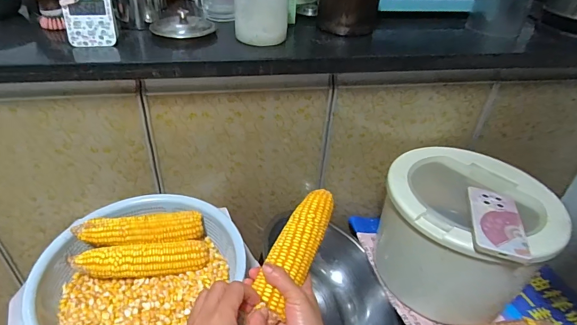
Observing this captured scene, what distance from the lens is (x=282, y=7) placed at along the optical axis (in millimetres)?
606

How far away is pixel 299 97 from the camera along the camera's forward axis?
67.5 cm

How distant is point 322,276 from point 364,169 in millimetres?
253

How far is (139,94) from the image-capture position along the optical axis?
610 mm

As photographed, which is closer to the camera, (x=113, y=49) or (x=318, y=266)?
(x=113, y=49)

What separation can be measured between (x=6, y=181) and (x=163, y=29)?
1.330 feet

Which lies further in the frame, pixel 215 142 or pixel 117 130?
pixel 215 142

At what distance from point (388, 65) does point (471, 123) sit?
0.847 ft

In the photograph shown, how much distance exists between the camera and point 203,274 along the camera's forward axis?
1.894 feet

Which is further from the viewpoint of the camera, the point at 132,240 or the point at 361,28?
the point at 361,28

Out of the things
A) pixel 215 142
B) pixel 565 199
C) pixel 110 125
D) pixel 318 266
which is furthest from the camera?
pixel 565 199

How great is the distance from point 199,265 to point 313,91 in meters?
0.361

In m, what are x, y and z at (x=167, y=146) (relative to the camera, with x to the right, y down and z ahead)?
(-0.231, -0.032, 0.679)

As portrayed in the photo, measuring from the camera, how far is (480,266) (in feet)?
1.902

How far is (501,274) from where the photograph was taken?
0.593 metres

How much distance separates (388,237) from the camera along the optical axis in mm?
729

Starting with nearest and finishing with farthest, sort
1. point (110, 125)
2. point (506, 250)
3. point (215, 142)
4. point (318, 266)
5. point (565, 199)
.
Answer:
point (506, 250) → point (110, 125) → point (215, 142) → point (318, 266) → point (565, 199)

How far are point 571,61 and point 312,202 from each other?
0.642 m

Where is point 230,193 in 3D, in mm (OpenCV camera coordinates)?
(-126, 67, 785)

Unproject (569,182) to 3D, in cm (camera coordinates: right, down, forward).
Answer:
(69.3, 4.8, 92.8)

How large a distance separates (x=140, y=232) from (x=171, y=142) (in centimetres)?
18.3

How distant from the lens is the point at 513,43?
2.451 ft

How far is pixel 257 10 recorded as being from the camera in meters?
0.588
